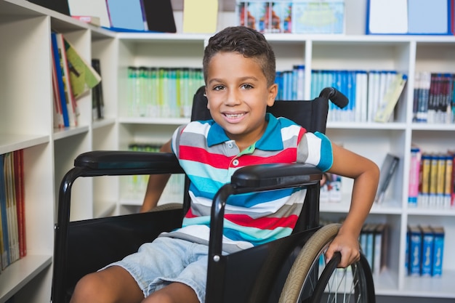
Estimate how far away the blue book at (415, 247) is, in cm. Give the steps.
Edge pixels: (415, 225), (414, 275)
Physical span ≈ 24.3 cm
Span in pixels = √((415 - 414)² + (275 - 225)²) = 50 px
Focal length ≈ 540 px
Distance from the camera = focal length · physical span / span in pixels = 540 · 24.3 / 50 = 262.4 cm
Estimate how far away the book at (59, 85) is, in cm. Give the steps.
Edge pixels: (52, 32), (67, 127)
Physical span ≈ 35.1 cm
Span in pixels = √((67 - 52)² + (127 - 32)²) = 96 px
Distance from the camera = focal length · physical span / span in pixels = 540 · 35.1 / 96 = 197.4 cm
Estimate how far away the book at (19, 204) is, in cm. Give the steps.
Edge pixels: (18, 150), (22, 257)
Physical span ≈ 34.7 cm
Span in pixels = √((22 - 18)² + (257 - 150)²) = 107 px
Distance from the camera = focal length · physical span / span in pixels = 540 · 34.7 / 107 = 175.1 cm
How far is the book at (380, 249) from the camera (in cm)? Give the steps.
Edge pixels: (381, 224), (379, 274)
Physical span ≈ 24.8 cm
Span in pixels = √((381 - 379)² + (274 - 224)²) = 50 px
Distance from the camera = focal length · physical span / span in pixels = 540 · 24.8 / 50 = 267.8 cm
